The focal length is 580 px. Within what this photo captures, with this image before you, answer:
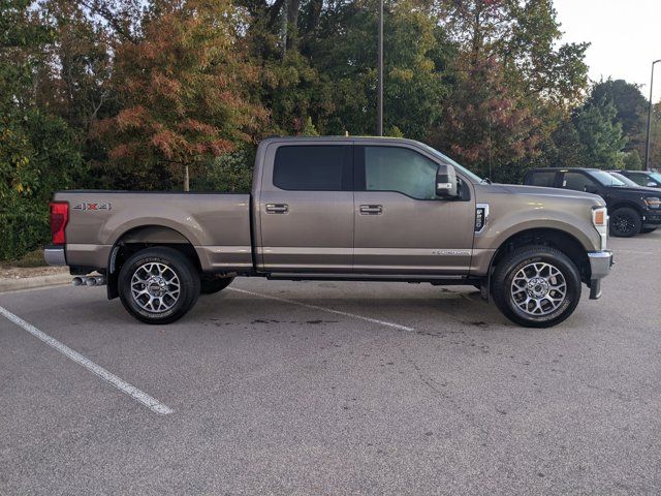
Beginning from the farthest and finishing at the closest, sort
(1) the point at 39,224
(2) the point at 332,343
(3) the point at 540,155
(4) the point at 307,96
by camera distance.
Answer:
(3) the point at 540,155
(4) the point at 307,96
(1) the point at 39,224
(2) the point at 332,343

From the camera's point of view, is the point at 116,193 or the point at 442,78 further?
the point at 442,78

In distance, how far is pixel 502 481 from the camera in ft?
10.0

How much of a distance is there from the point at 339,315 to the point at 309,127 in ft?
38.3

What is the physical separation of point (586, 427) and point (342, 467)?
1.66 meters

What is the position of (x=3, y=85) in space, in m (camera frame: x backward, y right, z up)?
(-8.97, -5.07, 2.52)

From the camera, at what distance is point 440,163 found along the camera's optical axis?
6.17m

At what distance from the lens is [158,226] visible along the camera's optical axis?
6414mm

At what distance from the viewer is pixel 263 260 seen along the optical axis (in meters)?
6.32

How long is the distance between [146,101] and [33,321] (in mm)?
7873

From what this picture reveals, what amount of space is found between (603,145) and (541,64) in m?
6.25

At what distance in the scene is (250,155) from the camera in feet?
68.3

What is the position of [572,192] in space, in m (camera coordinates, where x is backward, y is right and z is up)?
(-6.29, 2.63, 0.60)

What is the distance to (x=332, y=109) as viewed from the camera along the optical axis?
23875mm

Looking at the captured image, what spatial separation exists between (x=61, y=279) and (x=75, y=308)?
2.07 meters

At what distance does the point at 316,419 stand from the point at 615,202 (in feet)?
44.9

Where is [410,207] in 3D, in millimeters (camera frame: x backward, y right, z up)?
(-6113, 846, 431)

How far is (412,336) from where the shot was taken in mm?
5875

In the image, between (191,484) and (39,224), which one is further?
(39,224)

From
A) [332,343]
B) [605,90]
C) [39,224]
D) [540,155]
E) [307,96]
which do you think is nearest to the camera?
[332,343]

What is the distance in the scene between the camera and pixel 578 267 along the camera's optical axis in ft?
21.2

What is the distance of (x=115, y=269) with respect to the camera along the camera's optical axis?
6531 millimetres

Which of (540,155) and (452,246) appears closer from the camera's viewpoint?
(452,246)
